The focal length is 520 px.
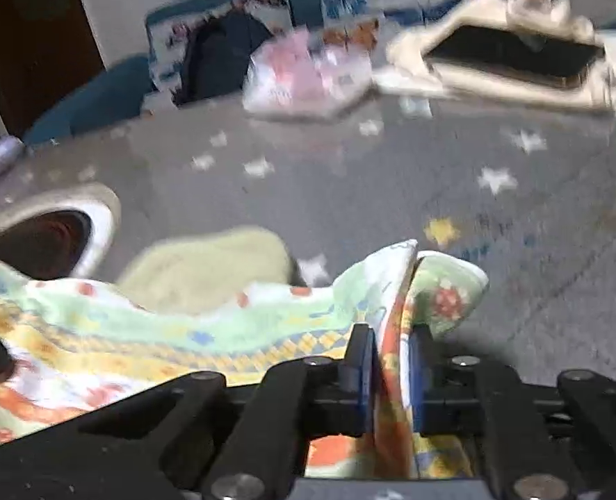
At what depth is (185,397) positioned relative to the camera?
0.278 ft

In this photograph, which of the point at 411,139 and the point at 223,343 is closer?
the point at 223,343

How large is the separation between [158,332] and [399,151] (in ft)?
0.732

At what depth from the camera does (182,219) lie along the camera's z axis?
1.250 feet

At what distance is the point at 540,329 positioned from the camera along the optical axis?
7.91 inches

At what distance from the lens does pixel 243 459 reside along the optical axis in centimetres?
6.5

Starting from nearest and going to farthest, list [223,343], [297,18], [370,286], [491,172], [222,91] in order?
[370,286] < [223,343] < [491,172] < [222,91] < [297,18]

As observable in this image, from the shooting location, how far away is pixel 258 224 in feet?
1.124

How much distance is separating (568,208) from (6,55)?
2.947m

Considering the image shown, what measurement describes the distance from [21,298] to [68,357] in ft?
0.144

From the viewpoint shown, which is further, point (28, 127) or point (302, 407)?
point (28, 127)

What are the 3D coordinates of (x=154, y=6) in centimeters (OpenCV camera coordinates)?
(-69.6, -102.4, 198.5)

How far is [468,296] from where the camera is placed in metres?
0.158

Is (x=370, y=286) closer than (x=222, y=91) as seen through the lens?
Yes

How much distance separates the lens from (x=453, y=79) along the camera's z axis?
16.72 inches

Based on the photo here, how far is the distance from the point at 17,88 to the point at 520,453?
3037 millimetres

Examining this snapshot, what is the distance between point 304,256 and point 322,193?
2.72 inches

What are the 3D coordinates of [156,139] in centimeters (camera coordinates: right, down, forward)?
(-17.4, -12.0, 55.7)

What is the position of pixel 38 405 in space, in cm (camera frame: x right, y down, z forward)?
(-12.5, 7.1, 20.6)

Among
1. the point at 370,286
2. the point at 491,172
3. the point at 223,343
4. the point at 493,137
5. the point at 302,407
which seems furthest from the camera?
the point at 493,137

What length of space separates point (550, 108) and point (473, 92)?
0.075 m

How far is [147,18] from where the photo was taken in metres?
1.923

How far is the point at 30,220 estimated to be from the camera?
0.495 m
